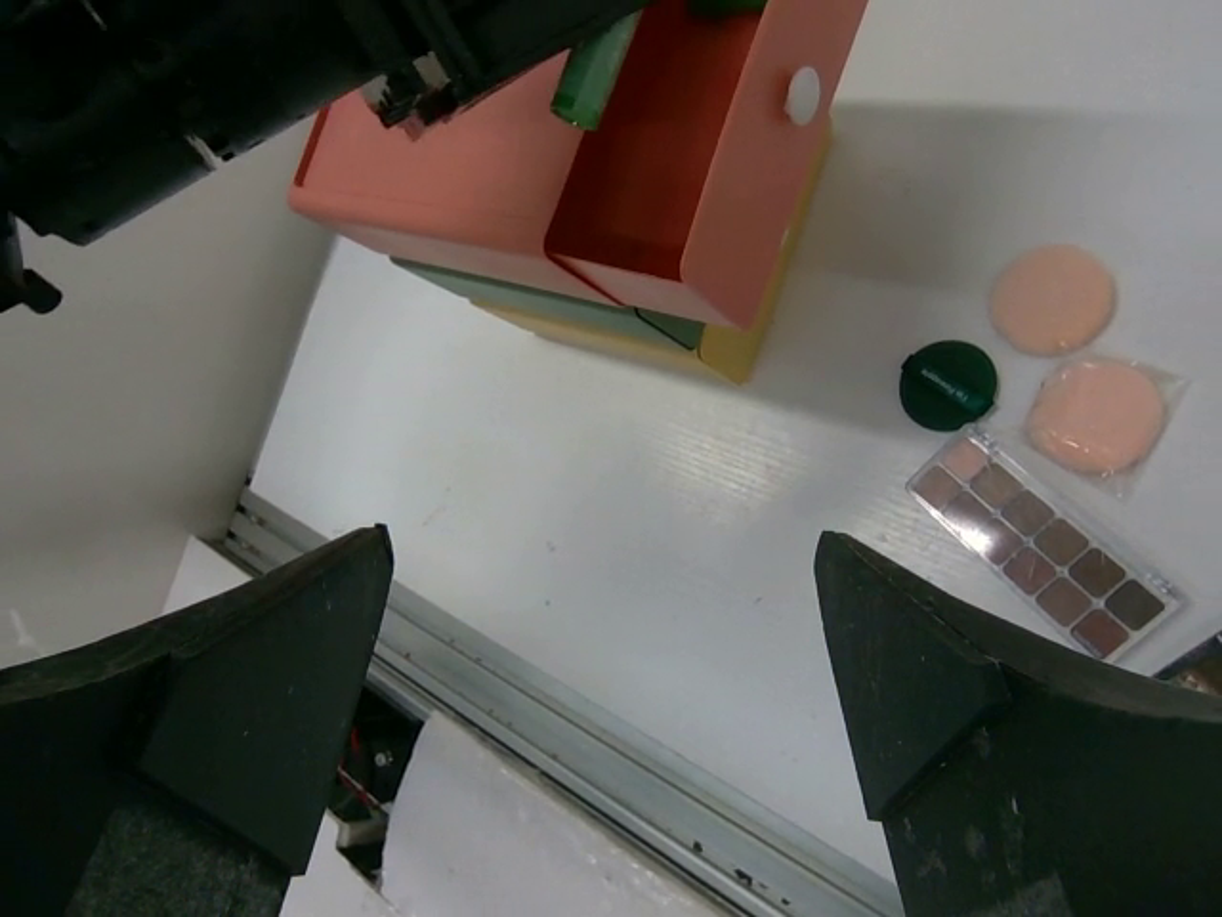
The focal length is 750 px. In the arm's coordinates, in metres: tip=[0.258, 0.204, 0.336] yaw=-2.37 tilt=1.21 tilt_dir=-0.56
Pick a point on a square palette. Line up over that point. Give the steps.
Square palette: pixel (1104, 600)
Going straight down, the gripper lands at: (932, 622)
Error right in the image ~ 0.083 m
Error up in the image ~ 0.008 m
Image right, in the arm's axes = (cos(yaw), sin(yaw)) = (cos(-2.37), sin(-2.37)) = (-0.717, -0.697)
Image up, in the arm's axes = (-sin(yaw), cos(yaw)) = (0.697, -0.717)
Move = error right * image right + error up * image up = 0.083 * (-0.717, -0.697) + 0.008 * (0.697, -0.717) = (-0.054, -0.064) m
Target = tip + move = (0.258, 0.204) + (-0.054, -0.064) = (0.204, 0.140) m
Length of the move = sqrt((-0.054)**2 + (-0.064)**2) = 0.084 m
Lined up before moving (within 0.02 m)? 0.084 >= 0.02, so no
